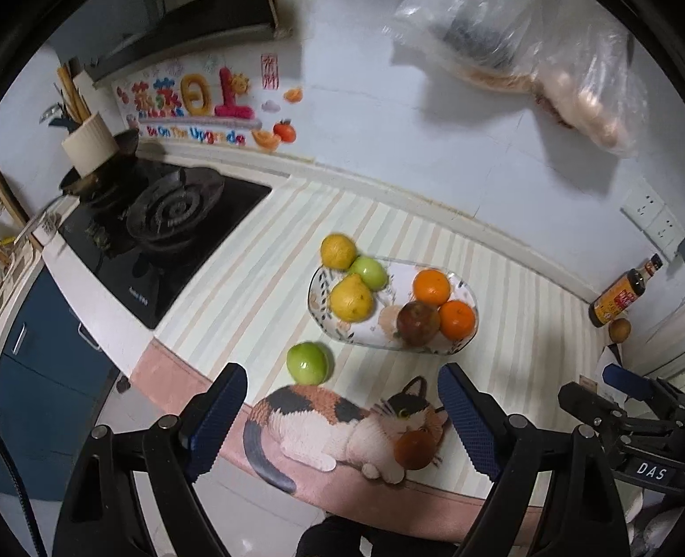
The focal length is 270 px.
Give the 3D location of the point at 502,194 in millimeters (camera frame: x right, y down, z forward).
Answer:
(298, -159, 425)

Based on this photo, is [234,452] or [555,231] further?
[555,231]

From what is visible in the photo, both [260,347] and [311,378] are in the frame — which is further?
[260,347]

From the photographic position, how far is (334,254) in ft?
1.28

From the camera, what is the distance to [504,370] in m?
0.37

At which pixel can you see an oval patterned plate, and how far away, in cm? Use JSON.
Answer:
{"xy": [469, 295], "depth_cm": 41.9}

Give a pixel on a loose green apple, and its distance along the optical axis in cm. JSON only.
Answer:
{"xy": [307, 362], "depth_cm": 32.2}

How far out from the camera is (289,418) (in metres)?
0.32

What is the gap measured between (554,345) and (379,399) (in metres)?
0.37

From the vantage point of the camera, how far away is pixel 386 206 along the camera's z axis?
0.56 m

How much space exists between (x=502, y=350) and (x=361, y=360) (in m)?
0.25

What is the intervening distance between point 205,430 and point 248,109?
0.64m

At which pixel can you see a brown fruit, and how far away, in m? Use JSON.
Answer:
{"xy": [416, 450], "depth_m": 0.266}

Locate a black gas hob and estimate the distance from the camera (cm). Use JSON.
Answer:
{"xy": [163, 228], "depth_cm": 46.5}

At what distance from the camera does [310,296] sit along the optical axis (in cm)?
39.8

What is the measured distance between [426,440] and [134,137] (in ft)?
3.19

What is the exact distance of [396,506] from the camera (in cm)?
25.8

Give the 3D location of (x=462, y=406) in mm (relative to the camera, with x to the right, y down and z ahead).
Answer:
(45, 47, 86)

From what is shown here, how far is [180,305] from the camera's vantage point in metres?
0.40

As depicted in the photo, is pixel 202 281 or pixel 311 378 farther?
pixel 202 281

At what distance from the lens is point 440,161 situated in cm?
43.9
